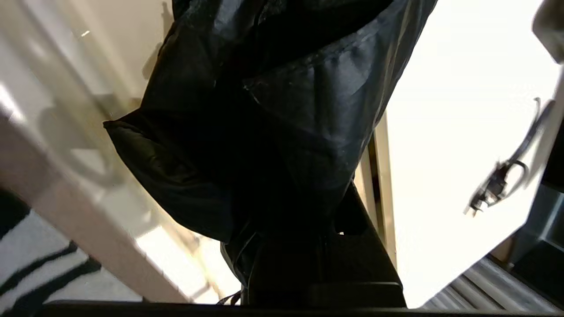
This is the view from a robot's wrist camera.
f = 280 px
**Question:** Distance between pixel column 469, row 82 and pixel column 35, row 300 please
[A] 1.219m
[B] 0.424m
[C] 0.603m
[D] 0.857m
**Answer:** [D]

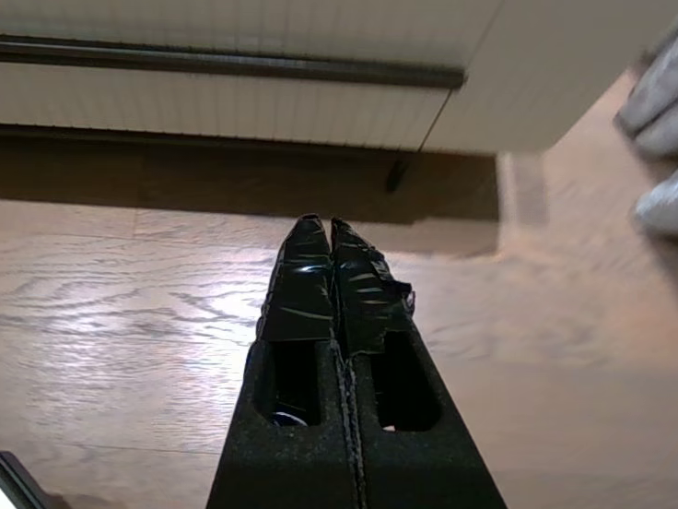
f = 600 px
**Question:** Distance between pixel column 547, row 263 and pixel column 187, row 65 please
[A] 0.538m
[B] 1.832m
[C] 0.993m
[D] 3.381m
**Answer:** [A]

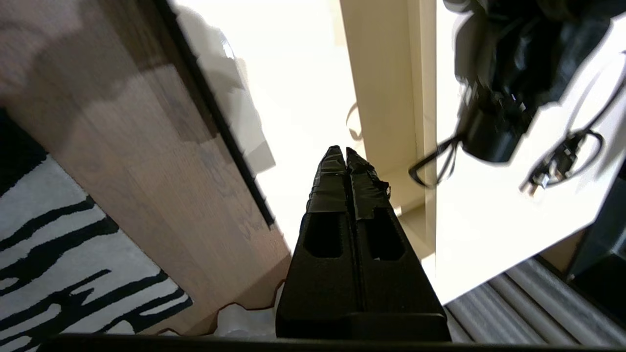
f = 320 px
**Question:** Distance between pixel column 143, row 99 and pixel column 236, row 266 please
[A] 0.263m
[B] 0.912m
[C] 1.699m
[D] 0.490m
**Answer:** [D]

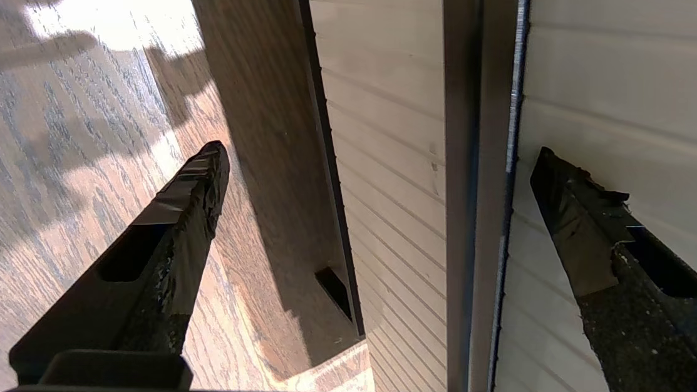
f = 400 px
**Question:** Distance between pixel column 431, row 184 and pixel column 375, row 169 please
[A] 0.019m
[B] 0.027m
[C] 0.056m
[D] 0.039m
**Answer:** [C]

